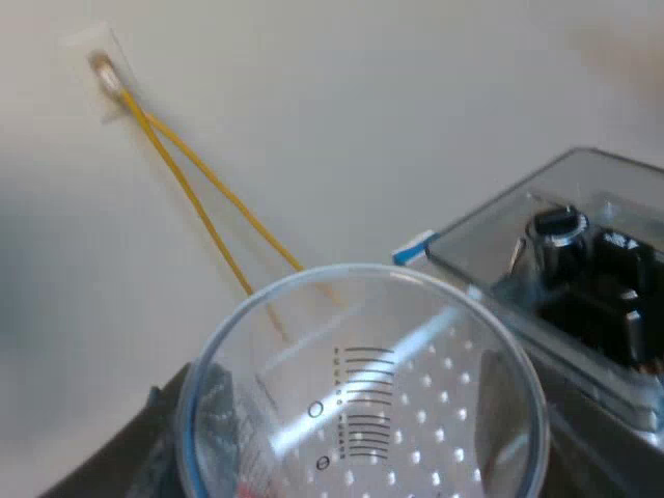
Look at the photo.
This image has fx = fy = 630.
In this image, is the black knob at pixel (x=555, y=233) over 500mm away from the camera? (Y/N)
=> N
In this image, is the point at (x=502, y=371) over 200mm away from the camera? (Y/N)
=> N
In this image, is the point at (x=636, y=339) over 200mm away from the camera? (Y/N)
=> Y
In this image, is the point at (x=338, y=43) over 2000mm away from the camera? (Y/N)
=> N
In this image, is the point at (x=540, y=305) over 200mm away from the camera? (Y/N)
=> Y
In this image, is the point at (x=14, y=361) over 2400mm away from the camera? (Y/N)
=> N
